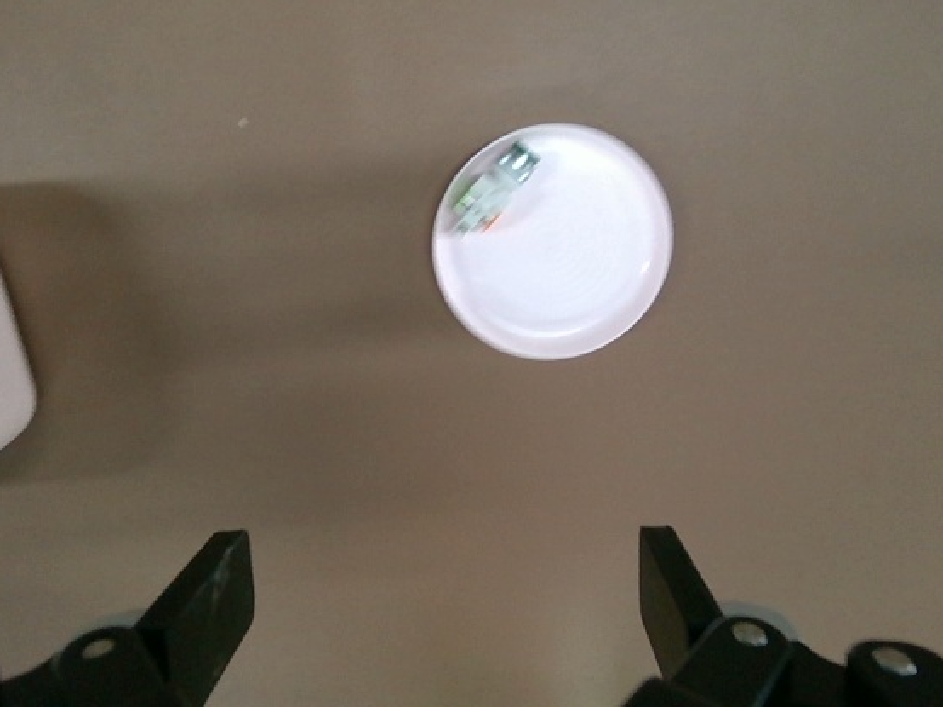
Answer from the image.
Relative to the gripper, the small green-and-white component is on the right.
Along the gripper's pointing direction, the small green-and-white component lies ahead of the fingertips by 34 centimeters.
